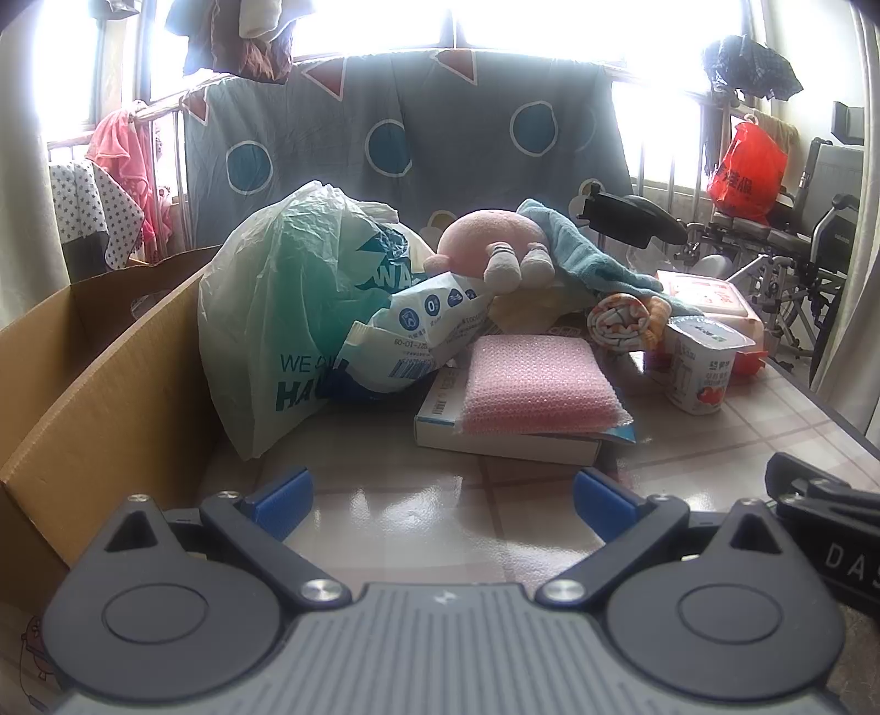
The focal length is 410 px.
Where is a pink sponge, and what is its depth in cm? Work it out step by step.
Location: (527, 383)
Endpoints: (467, 383), (610, 385)
Apparent span = √((610 - 467)² + (385 - 383)²) = 143 px
Actual span ≈ 8.3 cm
Depth = focal length · actual span / apparent span = 410 · 8.3 / 143 = 23.8 cm
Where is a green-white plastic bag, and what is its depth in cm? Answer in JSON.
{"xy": [316, 262], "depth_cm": 25.9}
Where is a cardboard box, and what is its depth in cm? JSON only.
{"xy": [96, 425], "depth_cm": 14.2}
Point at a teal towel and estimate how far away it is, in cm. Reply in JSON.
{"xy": [572, 252], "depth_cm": 31.3}
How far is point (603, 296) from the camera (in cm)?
30.4
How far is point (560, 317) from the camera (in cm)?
35.2
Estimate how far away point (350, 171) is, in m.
1.357
